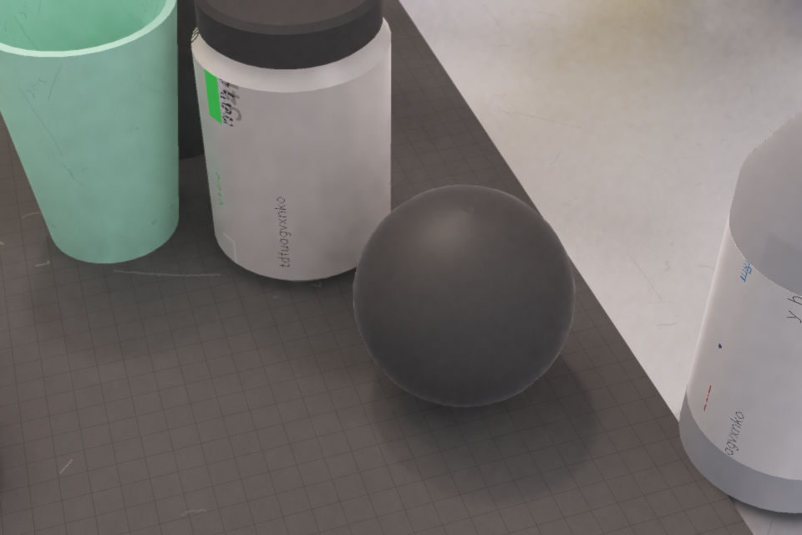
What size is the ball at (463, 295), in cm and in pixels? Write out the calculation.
Actual span ~ 6.4 cm
Endpoints: (353, 295), (575, 295)
Apparent span = 575 - 353 = 222 px
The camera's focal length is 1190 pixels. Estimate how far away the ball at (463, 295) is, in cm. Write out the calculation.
Depth = focal length * actual span / apparent span = 1190 * 6.4 / 222 = 34.3 cm
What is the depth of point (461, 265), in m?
0.326
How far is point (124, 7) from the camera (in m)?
0.406
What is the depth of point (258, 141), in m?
0.367
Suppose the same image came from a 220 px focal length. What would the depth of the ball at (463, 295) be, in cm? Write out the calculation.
Depth = focal length * actual span / apparent span = 220 * 6.4 / 222 = 6.3 cm
